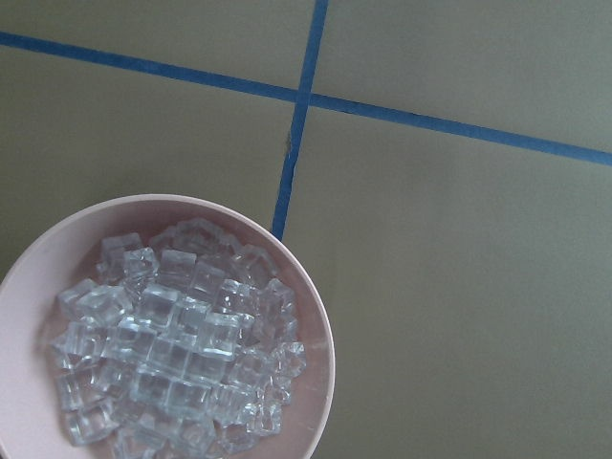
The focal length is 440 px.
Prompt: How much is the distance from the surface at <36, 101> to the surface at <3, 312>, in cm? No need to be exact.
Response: Around 18 cm, point to point.

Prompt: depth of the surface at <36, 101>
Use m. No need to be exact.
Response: The surface at <36, 101> sits about 0.34 m away.

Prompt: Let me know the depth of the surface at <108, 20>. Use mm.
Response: Depth: 346 mm.

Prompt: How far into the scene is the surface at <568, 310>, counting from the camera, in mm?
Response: Around 363 mm.

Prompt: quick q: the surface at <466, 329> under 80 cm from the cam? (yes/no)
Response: Yes.

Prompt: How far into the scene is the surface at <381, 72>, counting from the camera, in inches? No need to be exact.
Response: 14 in.

